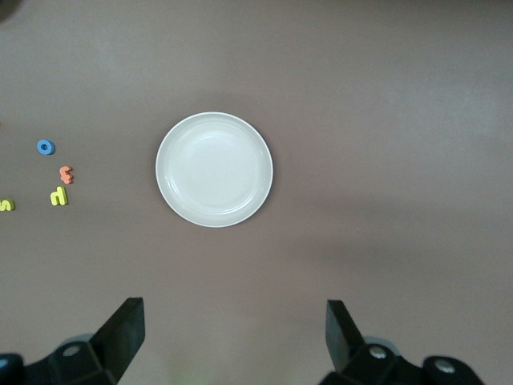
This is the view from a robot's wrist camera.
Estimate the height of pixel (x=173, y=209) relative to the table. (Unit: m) 0.021 m
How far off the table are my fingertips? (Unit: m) 0.402 m
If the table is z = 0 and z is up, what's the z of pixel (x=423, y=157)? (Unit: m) 0.000 m
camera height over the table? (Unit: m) 0.549 m
